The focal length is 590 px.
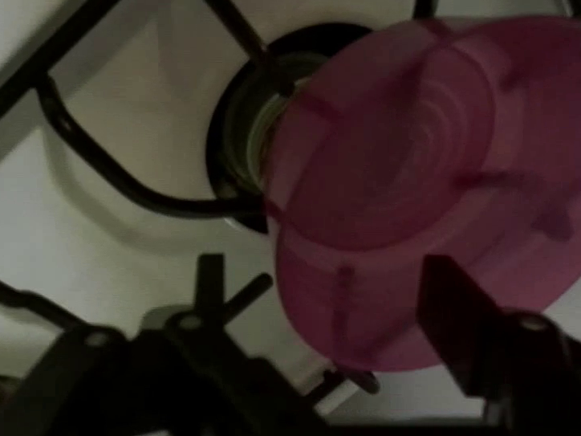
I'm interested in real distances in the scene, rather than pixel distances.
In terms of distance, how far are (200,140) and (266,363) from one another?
0.159 metres

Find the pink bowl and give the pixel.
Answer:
[458,151]

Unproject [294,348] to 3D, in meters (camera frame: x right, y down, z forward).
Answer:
(0.002, 0.084, 0.380)

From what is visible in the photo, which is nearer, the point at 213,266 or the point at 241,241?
the point at 213,266

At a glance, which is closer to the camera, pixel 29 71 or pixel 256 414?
pixel 256 414

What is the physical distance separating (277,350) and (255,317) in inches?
1.62

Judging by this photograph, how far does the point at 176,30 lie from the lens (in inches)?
8.34

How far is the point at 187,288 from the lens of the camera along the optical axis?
0.289 meters

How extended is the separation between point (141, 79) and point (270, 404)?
0.159 metres

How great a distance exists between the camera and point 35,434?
0.278ft

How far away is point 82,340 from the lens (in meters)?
0.109

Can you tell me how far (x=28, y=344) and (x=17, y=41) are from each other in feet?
0.493

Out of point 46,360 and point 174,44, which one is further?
point 174,44

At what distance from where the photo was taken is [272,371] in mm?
99

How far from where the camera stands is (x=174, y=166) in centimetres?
24.8

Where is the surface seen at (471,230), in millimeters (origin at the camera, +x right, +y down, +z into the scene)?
(63, 4, 219)

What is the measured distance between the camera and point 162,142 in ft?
0.779

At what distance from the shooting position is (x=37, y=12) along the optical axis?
173mm
